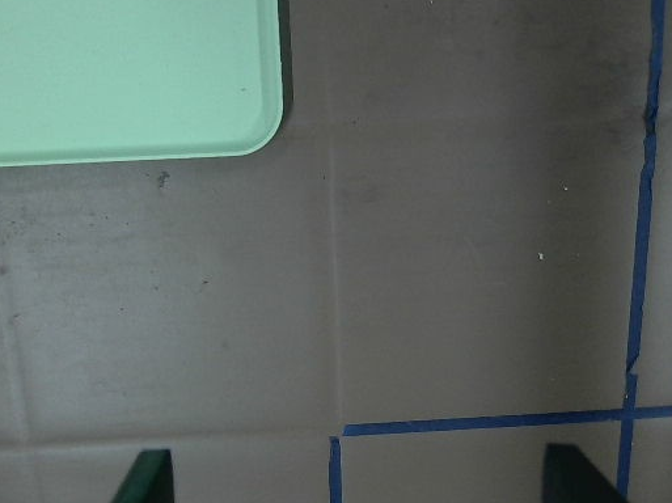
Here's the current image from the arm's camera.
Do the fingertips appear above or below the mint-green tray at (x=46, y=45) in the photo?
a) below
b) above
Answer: a
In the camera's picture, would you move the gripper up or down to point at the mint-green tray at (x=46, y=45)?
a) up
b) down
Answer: a
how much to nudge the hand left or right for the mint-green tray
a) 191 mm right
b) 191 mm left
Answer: b
